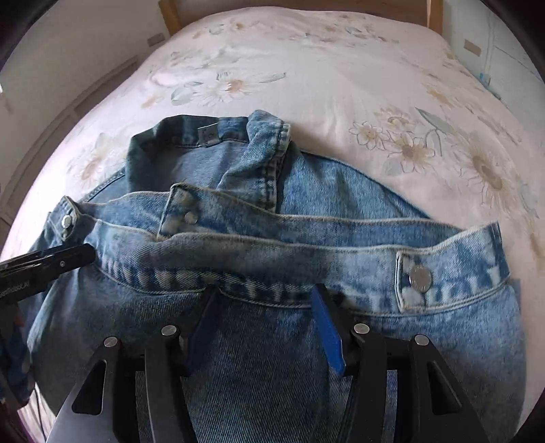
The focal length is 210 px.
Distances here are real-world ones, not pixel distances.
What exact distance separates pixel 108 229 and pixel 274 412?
16.6 cm

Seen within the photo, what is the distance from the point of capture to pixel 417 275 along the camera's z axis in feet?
0.316

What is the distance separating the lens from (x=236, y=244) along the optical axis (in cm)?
10.8

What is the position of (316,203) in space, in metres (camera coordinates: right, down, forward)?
(0.029, -0.018, 0.127)

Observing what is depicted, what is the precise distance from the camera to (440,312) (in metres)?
0.083

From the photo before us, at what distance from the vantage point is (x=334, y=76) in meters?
0.237

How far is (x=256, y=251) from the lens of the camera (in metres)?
0.108

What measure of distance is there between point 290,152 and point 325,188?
0.040 metres

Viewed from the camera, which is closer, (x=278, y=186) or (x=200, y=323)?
(x=200, y=323)

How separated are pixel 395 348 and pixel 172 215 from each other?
0.128m

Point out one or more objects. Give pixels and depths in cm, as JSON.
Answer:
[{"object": "metal button", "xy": [420, 273], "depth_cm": 9.6}]

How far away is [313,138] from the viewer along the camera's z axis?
0.167m

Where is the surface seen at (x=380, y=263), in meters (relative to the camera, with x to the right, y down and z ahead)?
(0.061, 0.017, 0.103)

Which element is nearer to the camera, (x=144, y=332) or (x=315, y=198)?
(x=144, y=332)

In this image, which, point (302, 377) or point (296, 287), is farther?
point (296, 287)

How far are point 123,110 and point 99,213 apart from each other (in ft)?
1.093

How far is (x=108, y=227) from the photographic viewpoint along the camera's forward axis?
0.130 metres

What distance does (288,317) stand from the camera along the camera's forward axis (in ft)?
0.334
